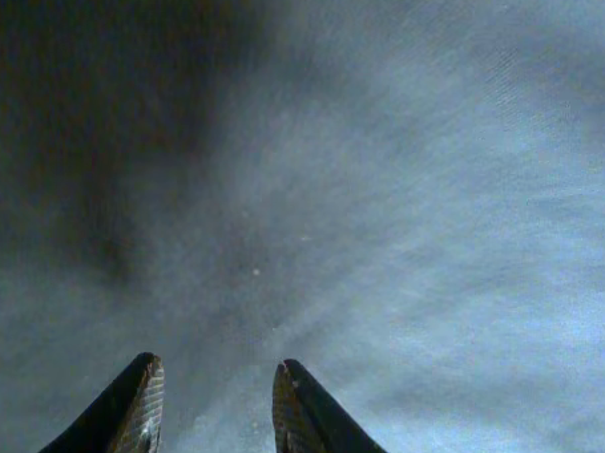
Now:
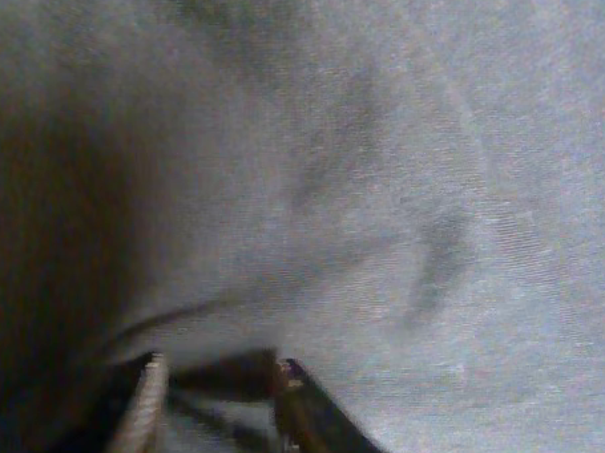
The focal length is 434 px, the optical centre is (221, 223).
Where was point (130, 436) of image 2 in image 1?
on the gripper
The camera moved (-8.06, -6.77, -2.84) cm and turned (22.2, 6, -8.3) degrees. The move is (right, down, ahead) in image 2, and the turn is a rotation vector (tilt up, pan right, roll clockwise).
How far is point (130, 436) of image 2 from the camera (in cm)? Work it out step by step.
Match in image 1: it moves with the camera, so can't triangulate
Depth ≈ 6.8 cm
